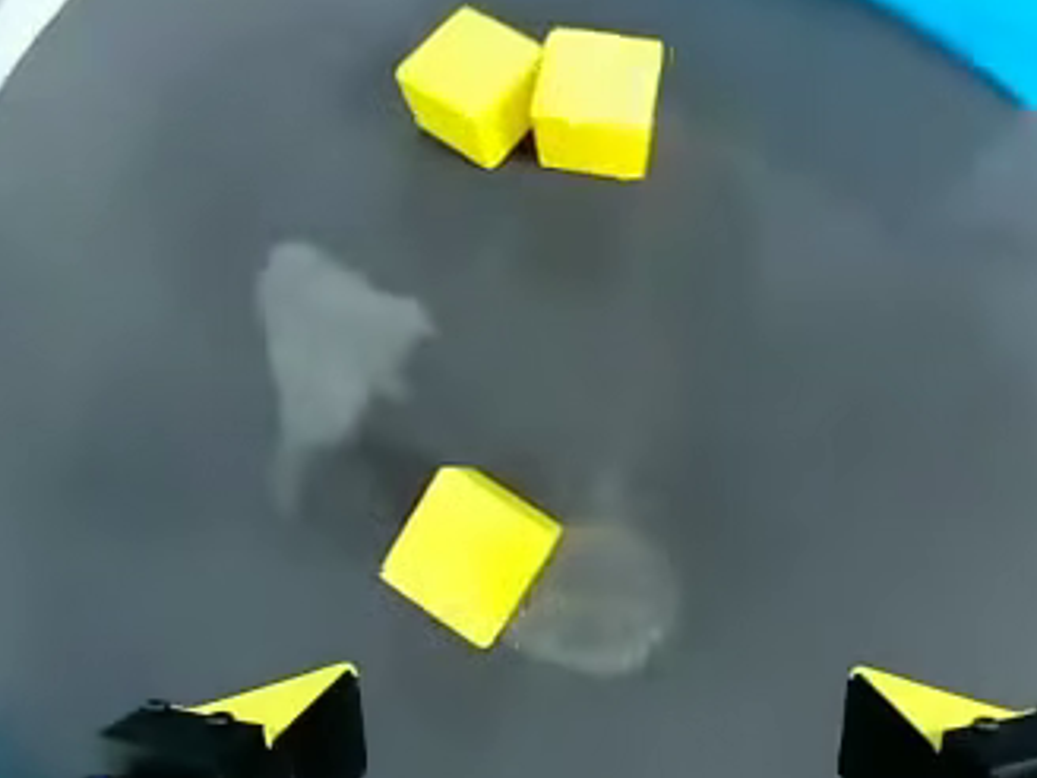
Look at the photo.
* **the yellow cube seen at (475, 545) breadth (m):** 0.031
